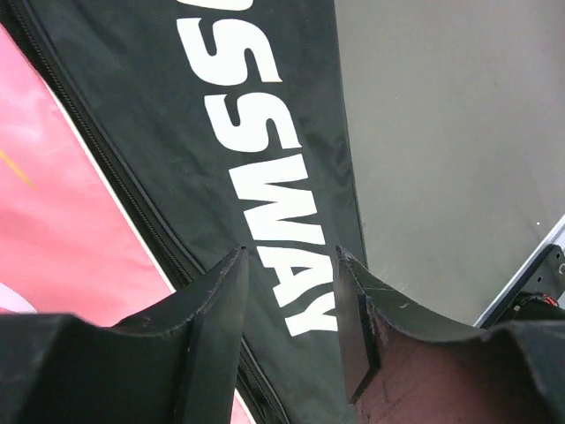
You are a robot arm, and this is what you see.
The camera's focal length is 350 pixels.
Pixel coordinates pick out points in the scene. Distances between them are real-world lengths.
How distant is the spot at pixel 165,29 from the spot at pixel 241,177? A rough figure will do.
97 mm
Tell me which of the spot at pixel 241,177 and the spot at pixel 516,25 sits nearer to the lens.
the spot at pixel 241,177
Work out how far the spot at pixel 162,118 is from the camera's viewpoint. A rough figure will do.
206 mm
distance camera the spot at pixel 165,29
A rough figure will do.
200 mm
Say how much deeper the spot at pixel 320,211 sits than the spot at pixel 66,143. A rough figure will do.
71 mm
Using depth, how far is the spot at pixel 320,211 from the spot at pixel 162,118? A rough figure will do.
126 mm
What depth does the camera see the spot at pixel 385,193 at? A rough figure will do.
308 mm
